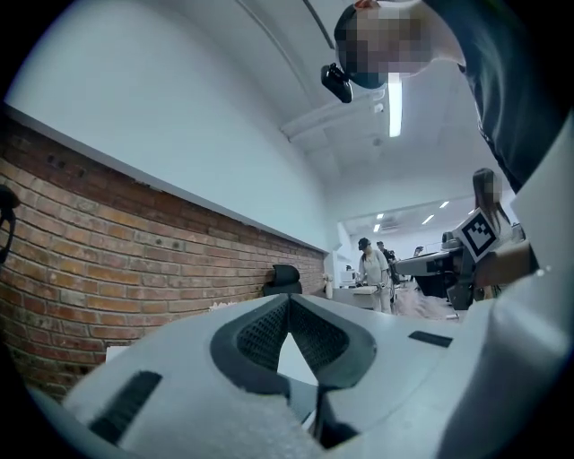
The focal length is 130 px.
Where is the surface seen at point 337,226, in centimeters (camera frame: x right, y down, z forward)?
(108.1, -5.6, 277.9)

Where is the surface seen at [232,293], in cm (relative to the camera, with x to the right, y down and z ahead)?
(-35.1, 41.9, 78.8)

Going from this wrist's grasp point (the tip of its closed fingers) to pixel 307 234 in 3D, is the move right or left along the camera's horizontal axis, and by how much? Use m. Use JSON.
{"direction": "right", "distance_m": 0.251}

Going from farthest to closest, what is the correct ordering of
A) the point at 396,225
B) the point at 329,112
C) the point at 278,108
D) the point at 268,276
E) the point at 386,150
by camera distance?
1. the point at 396,225
2. the point at 386,150
3. the point at 278,108
4. the point at 329,112
5. the point at 268,276

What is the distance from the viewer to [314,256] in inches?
88.42

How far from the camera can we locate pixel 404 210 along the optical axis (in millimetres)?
2277

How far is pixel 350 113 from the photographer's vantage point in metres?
1.327

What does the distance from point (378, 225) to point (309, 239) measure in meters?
4.567

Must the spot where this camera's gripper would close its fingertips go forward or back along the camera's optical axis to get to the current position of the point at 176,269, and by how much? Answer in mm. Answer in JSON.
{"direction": "forward", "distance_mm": 421}

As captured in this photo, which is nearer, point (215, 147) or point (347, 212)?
point (215, 147)

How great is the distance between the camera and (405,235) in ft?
14.068

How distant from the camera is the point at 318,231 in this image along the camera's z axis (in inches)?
87.71

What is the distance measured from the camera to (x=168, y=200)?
0.541m

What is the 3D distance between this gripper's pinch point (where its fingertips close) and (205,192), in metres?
0.690

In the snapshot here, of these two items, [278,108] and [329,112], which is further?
[278,108]

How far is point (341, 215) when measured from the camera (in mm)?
2811

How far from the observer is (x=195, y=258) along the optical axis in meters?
0.635

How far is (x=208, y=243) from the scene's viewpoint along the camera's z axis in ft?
2.354

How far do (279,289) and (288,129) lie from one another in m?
1.923

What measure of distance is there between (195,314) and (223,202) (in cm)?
62.3

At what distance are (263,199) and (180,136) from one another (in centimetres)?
67.9

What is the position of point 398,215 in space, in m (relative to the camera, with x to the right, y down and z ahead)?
(4.226, -0.509, 4.249)

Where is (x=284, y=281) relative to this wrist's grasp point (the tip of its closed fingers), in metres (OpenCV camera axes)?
(-0.028, 0.389, 0.988)

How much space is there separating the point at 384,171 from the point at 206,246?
3.508 metres

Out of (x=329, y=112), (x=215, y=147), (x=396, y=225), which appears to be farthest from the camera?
(x=396, y=225)

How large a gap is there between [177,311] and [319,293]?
1.732m

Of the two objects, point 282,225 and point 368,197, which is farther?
point 368,197
